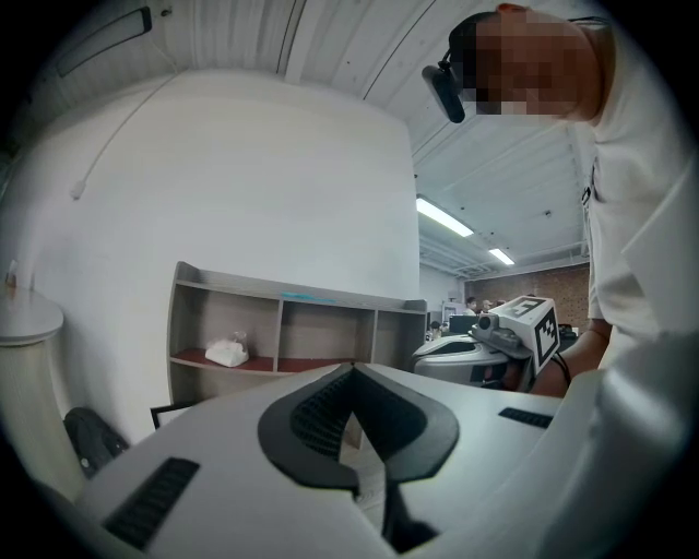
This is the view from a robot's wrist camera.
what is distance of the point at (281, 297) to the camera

about 43.5 cm

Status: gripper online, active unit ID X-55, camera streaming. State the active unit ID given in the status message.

The active unit ID is X-55.

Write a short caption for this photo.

Fisheye gripper view of a white-walled workspace

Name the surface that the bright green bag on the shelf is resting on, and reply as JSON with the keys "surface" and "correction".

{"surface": "a reddish shelf board", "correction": "The bag on the shelf is white, not bright green."}

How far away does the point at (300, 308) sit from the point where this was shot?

about 58.7 cm

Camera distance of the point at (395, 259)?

about 78.9 cm

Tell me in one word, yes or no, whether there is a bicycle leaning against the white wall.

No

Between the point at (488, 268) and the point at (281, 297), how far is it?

about 546.4 cm

